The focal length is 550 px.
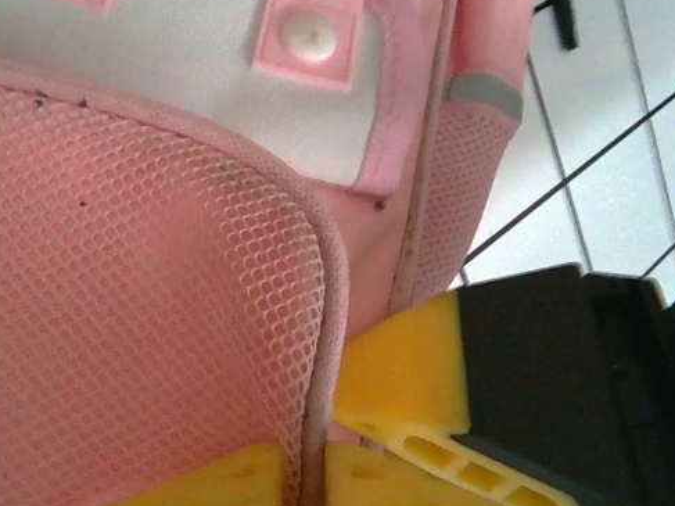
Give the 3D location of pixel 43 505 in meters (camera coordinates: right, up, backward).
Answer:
(-0.051, -0.044, -0.090)

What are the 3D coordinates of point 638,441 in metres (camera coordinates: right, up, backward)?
(0.061, -0.039, -0.115)

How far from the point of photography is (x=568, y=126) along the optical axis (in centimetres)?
34.9

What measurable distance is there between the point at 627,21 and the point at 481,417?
361 mm

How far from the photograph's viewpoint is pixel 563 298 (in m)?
0.13

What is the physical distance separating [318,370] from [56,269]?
5.1cm

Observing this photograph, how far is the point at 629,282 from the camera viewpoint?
14.3 centimetres

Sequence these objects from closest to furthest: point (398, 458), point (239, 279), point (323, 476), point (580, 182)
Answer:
point (323, 476) < point (239, 279) < point (398, 458) < point (580, 182)

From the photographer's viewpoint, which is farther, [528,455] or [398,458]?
[398,458]

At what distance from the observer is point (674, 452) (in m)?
0.12

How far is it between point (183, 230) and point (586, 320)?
91mm

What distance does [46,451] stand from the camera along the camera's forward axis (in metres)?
0.09

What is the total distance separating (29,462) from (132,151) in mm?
59

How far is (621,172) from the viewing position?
1.256 ft

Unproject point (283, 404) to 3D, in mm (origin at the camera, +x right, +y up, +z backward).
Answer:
(-10, -27, -97)

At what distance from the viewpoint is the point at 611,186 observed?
37.8cm

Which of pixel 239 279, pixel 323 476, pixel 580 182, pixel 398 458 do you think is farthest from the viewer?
pixel 580 182

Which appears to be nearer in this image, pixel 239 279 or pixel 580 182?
pixel 239 279

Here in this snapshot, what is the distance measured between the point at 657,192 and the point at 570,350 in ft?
1.13

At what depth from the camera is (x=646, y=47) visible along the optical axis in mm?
390

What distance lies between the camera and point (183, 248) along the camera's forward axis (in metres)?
0.10

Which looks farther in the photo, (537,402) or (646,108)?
(646,108)

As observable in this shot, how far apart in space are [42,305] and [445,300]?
8.6 centimetres
